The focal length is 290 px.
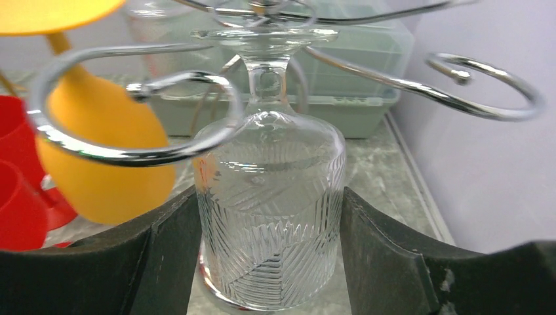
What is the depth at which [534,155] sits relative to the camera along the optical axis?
13.89 inches

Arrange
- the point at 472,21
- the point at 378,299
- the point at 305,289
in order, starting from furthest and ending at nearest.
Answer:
the point at 472,21
the point at 305,289
the point at 378,299

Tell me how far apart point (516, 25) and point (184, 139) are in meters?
0.532

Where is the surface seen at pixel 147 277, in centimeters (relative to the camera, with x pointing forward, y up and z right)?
(7.8, -3.4, -3.8)

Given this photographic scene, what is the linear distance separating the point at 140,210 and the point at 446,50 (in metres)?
0.553

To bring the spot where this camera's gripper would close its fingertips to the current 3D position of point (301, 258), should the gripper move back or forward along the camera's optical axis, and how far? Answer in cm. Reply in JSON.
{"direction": "back", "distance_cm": 3.0}

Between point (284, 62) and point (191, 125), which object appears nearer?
point (284, 62)

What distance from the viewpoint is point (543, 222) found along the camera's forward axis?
340mm

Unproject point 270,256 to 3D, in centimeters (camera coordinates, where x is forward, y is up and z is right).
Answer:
(11.6, -4.1, -0.5)

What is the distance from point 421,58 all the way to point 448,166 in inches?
9.16

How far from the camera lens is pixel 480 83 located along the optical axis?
0.436m

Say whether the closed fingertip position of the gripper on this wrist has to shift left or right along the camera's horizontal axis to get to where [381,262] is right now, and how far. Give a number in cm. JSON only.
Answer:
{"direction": "right", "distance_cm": 3.2}

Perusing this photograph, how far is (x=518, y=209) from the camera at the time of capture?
371 mm

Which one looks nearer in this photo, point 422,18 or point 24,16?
point 24,16

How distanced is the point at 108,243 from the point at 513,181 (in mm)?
469

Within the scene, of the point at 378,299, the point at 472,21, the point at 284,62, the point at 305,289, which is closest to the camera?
the point at 378,299

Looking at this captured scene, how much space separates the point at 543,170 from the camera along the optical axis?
1.121 feet

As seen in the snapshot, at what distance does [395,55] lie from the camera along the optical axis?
42.8cm

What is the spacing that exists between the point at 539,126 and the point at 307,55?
31.0cm

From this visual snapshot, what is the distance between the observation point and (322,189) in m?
0.112

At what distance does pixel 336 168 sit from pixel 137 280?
0.251 ft

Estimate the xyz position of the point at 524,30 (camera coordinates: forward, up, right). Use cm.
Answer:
(36.8, 16.4, 31.5)

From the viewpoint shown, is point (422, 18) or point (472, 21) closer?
point (472, 21)

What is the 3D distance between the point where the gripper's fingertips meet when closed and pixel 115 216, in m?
0.136

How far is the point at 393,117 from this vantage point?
0.689 metres

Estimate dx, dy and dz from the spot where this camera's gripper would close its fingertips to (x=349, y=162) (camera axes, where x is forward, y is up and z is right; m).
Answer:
(0.375, 0.007, 0.127)

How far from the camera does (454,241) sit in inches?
18.94
